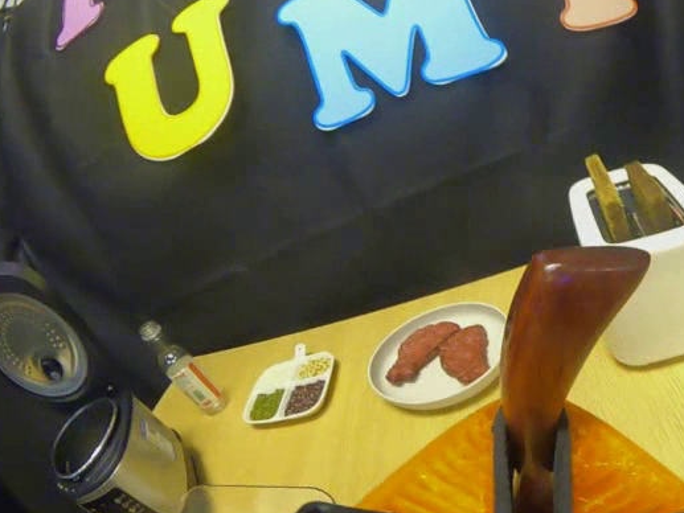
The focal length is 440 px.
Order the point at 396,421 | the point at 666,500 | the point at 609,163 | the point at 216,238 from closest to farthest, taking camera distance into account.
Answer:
the point at 666,500 < the point at 396,421 < the point at 609,163 < the point at 216,238

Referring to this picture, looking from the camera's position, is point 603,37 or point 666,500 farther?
point 603,37

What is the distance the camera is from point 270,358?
80.3 cm

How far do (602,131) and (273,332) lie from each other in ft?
2.73

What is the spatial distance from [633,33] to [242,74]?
760 mm

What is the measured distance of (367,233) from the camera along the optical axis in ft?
2.67

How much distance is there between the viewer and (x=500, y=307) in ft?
1.85

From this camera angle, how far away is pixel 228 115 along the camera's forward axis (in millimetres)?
779

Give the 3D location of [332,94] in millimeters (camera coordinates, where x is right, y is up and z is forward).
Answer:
(-38, 323, 733)

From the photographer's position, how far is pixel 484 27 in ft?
2.06

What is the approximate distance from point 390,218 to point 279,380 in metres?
0.39

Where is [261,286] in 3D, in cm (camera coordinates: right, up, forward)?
(-17.8, -7.1, 90.0)

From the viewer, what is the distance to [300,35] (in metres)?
0.70

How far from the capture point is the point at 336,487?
1.402 ft

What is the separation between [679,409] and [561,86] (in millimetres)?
643

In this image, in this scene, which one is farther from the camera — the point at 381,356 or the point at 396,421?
the point at 381,356

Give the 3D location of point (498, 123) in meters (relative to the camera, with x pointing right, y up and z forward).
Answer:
(0.265, 0.270, 0.687)

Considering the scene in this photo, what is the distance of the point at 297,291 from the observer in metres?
0.89

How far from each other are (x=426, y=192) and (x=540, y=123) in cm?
25.4

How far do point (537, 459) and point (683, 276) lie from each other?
0.27 metres

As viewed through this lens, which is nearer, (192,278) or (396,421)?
(396,421)

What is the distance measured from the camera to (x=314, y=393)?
23.70 inches

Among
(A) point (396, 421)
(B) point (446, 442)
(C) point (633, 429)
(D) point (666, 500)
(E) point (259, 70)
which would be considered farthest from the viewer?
(E) point (259, 70)
